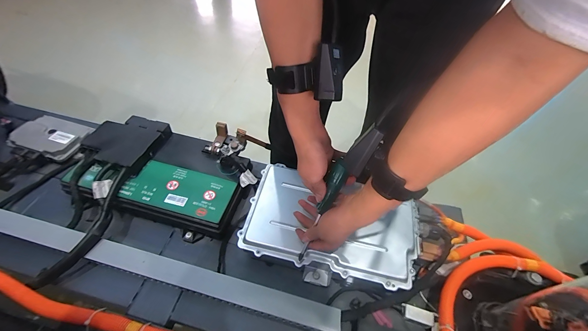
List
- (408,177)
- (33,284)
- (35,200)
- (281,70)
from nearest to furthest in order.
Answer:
(408,177)
(281,70)
(33,284)
(35,200)

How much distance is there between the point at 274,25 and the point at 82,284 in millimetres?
560

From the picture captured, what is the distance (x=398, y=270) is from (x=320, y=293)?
15.1 cm

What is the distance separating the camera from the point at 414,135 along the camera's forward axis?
11.05 inches

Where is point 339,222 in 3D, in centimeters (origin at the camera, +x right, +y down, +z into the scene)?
(6.5, 8.1, 37.9)

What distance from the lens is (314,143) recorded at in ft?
1.229

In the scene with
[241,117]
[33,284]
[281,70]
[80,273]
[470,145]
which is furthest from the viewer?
[241,117]

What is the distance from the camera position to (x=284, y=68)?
0.344 meters

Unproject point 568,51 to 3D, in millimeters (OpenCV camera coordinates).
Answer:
(189, -79, 183)

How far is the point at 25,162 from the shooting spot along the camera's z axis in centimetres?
60.1

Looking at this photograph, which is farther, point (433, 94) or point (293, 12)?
point (293, 12)

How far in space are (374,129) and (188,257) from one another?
17.31 inches

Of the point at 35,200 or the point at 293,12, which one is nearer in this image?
the point at 293,12

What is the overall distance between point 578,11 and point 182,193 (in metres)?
0.577

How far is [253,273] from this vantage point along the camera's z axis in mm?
525

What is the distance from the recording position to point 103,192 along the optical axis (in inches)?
20.73

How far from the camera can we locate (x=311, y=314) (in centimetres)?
45.2

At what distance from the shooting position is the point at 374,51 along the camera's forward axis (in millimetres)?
513

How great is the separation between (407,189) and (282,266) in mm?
323

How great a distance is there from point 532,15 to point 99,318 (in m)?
0.602

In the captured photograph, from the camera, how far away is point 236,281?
48.3 centimetres

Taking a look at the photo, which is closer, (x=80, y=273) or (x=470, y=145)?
(x=470, y=145)

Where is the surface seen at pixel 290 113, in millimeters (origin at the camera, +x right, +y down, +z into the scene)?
(-5, -71, 365)
